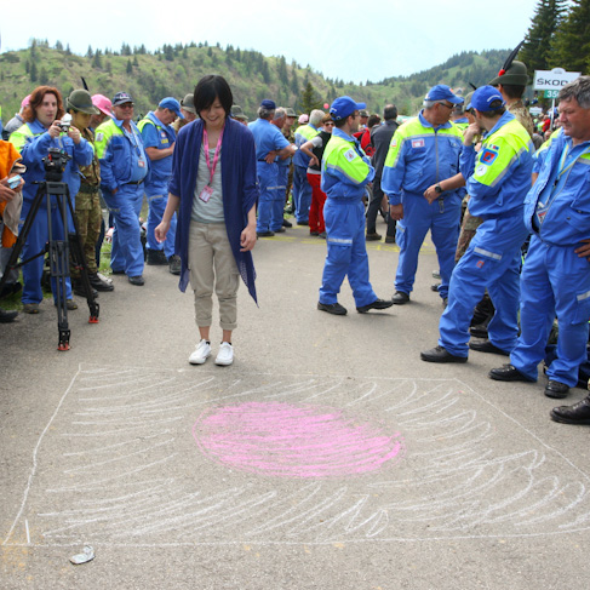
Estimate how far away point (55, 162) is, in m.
5.020
